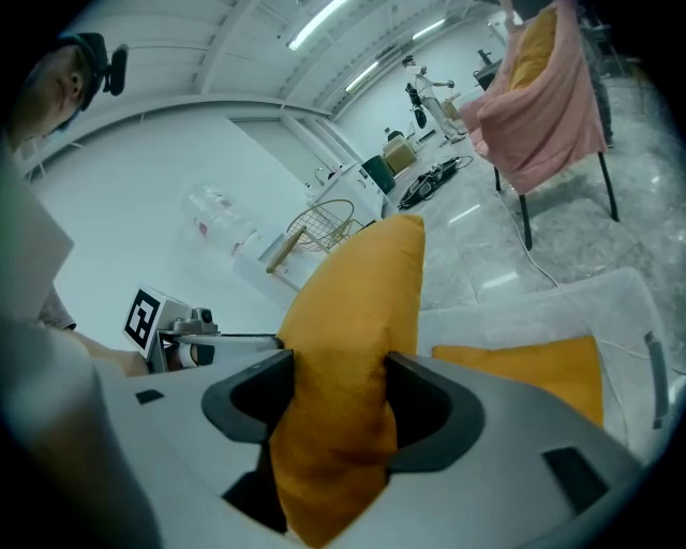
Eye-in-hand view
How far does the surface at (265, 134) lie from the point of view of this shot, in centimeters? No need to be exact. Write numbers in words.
one hundred ninety-nine centimetres

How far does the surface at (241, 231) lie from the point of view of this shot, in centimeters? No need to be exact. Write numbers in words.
eighty-three centimetres

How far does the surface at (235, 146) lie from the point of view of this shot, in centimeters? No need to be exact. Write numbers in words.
one hundred twenty-eight centimetres

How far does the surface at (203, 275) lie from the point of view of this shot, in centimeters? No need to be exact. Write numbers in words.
seventy-nine centimetres

